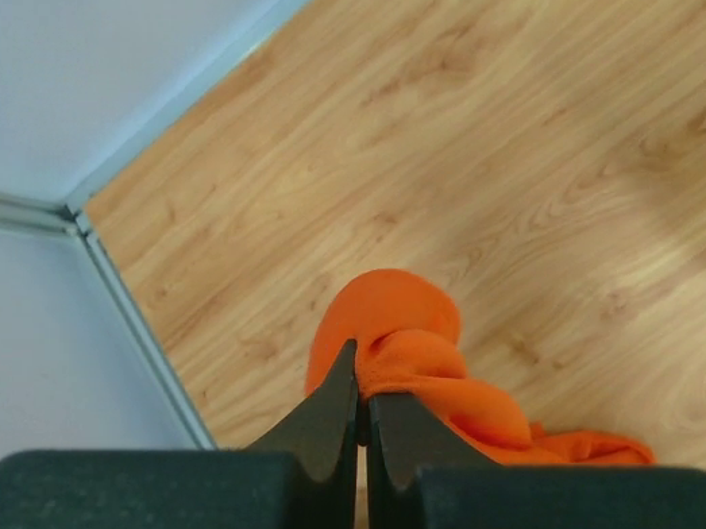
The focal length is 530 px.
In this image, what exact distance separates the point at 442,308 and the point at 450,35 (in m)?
0.44

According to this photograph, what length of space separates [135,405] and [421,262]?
35.7 centimetres

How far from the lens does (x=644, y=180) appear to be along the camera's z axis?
45.3 cm

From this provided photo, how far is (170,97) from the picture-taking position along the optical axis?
23.95 inches

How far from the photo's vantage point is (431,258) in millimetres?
506

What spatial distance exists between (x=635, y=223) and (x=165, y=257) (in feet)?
1.58

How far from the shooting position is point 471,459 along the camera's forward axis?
73 millimetres

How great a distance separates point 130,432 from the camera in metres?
0.56

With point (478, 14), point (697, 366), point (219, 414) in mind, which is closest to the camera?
point (697, 366)

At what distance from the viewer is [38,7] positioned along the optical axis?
444 millimetres

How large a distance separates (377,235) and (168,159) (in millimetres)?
264

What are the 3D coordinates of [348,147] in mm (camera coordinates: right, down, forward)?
(-4, -118, 540)

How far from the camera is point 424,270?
1.664ft

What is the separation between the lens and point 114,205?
2.050 ft

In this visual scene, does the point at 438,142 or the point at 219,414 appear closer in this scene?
the point at 438,142

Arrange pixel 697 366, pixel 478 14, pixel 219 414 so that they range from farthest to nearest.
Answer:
pixel 219 414 > pixel 478 14 > pixel 697 366

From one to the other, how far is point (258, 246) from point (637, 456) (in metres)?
0.41

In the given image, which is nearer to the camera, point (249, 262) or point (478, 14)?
point (478, 14)

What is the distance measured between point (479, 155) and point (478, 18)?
0.441 ft

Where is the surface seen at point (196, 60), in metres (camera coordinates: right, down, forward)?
(-0.171, -0.223, 0.585)

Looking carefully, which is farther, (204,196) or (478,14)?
(204,196)

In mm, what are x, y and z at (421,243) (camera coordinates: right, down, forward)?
(67, -20, 510)

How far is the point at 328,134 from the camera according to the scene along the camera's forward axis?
1.797 ft
